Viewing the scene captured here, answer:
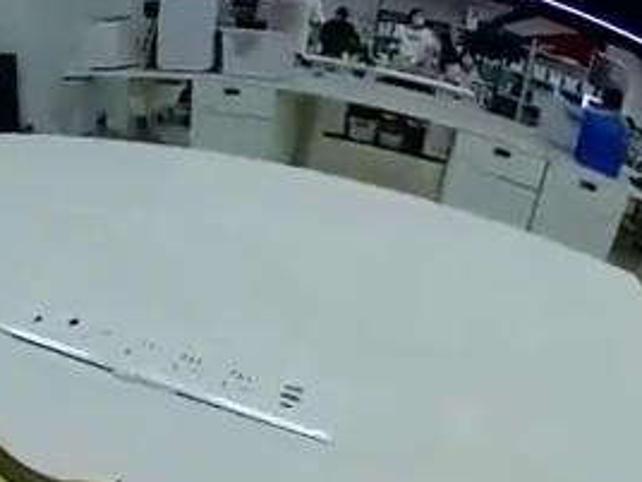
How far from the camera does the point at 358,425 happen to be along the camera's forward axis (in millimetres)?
346

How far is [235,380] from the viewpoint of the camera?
1.201 feet

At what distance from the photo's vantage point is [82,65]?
2.299 meters

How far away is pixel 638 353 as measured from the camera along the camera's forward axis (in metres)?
0.548

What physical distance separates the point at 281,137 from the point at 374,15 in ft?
14.087

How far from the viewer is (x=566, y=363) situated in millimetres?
485

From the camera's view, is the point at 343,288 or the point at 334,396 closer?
the point at 334,396

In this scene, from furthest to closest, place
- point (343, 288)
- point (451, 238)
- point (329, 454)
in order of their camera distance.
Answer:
1. point (451, 238)
2. point (343, 288)
3. point (329, 454)

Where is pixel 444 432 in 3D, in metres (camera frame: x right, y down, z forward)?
(0.097, 0.139, 0.355)

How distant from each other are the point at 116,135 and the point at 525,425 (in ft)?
9.171

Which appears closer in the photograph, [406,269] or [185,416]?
[185,416]

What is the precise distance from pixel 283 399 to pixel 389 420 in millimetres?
81

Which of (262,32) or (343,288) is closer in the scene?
(343,288)

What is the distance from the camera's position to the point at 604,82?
187.05 inches

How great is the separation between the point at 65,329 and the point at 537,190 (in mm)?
2006

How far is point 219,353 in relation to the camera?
0.394 meters

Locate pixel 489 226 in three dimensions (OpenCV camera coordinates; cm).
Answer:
(28.6, -3.6, 82.9)

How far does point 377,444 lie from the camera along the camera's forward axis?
1.085 ft

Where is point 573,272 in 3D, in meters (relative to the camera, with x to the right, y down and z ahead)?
(0.401, 0.025, 0.733)

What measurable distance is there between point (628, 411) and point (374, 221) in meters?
0.429

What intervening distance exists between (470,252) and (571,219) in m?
1.574

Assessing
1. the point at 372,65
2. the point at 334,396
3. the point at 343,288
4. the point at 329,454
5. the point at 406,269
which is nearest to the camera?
the point at 329,454

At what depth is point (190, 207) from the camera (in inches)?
26.63
